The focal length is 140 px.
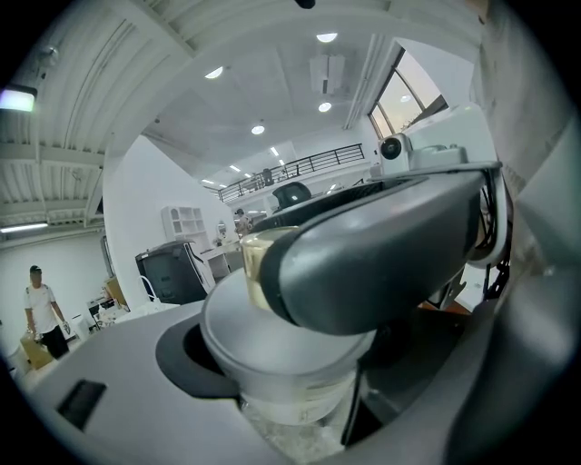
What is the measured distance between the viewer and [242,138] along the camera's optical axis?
553.9 centimetres

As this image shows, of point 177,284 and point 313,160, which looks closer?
point 177,284

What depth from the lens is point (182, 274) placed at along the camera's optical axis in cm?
125.9

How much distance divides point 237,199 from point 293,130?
432.8 cm

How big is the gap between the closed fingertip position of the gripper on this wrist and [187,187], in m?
4.188

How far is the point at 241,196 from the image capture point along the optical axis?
650.1cm

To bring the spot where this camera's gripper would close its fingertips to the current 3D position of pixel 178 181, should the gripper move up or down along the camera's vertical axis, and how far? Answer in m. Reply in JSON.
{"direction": "up", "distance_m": 1.321}

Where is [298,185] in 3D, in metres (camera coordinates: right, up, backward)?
(0.058, 0.326, -0.943)

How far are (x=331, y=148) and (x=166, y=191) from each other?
6.637 m

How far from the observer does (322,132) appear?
5716 millimetres

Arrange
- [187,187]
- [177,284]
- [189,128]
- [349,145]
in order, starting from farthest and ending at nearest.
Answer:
[349,145], [189,128], [187,187], [177,284]

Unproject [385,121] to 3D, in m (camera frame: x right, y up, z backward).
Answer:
(3.496, 4.059, -3.616)

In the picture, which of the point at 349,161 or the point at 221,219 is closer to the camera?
the point at 221,219

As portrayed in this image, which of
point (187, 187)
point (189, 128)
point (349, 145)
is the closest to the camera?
point (187, 187)

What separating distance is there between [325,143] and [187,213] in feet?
20.940

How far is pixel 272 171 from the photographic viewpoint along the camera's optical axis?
6.433 metres

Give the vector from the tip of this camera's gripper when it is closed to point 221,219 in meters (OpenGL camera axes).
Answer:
(-2.311, 0.467, -4.193)

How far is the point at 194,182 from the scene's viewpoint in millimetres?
3393

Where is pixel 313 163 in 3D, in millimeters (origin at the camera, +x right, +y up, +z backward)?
(1113, 3239, -6027)

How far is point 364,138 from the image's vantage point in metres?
4.993

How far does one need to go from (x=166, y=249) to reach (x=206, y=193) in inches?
129.00

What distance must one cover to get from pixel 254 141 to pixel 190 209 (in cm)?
487.5

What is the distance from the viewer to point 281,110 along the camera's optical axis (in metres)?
4.487

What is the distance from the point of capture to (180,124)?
3634mm

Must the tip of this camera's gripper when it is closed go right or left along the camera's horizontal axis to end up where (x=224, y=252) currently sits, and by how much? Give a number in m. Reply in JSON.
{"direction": "left", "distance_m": 1.784}

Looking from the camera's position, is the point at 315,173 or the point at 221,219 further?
the point at 315,173

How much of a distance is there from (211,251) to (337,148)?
6683mm
